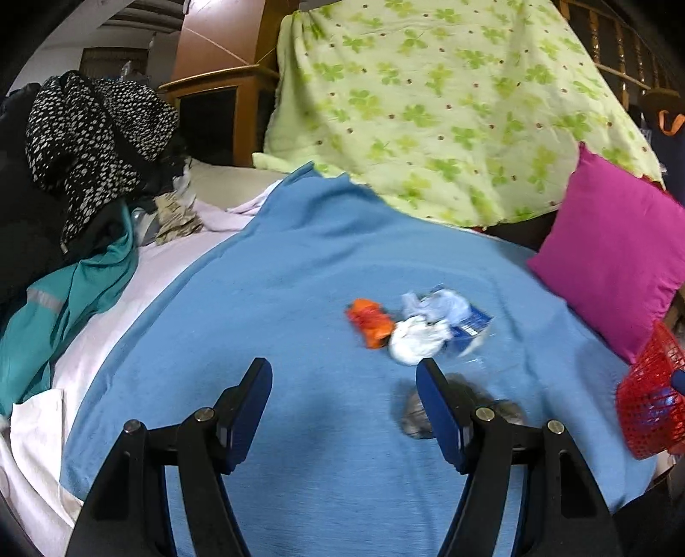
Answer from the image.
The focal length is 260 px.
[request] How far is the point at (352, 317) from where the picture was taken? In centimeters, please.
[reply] Its depth is about 32.9 centimeters.
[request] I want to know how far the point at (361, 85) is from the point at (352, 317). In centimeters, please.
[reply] Roughly 89.5 centimeters.
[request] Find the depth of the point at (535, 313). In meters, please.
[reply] The depth is 0.374 meters.
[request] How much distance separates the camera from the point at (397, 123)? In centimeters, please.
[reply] 79.4 centimeters.
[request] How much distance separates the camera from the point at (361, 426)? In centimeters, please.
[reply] About 21.5 centimeters.
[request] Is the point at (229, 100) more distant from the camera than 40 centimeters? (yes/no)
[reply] yes
